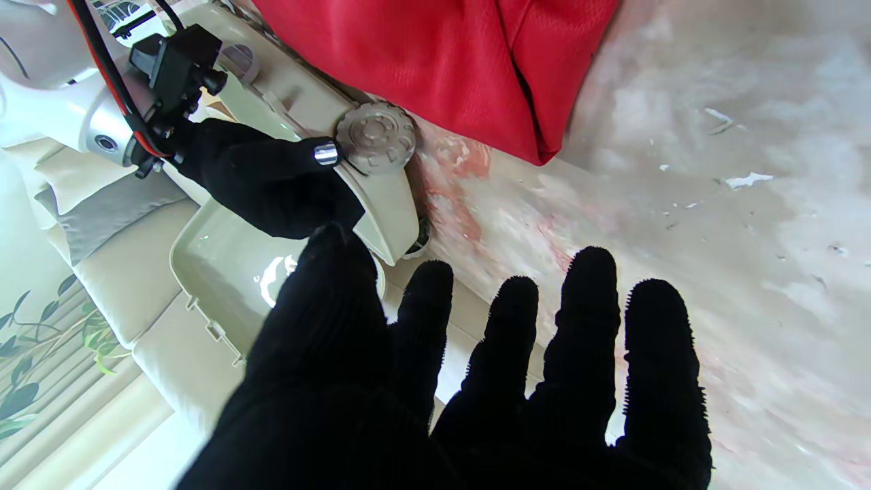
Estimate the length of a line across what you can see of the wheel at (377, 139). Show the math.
Actual size ≈ 5.4 cm
Opposite edges: (362, 104), (391, 170)
Size in pixels = √((391 − 362)² + (170 − 104)²) = 72 px
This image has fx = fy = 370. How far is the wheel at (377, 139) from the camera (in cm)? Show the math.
Depth = focal length × actual size ÷ size in pixels = 370 × 5.4 ÷ 72 = 27.8 cm
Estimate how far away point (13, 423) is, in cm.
50.6
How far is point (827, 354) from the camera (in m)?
0.159
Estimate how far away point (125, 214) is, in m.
0.691
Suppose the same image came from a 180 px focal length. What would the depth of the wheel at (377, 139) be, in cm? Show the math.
Depth = focal length × actual size ÷ size in pixels = 180 × 5.4 ÷ 72 = 13.5 cm
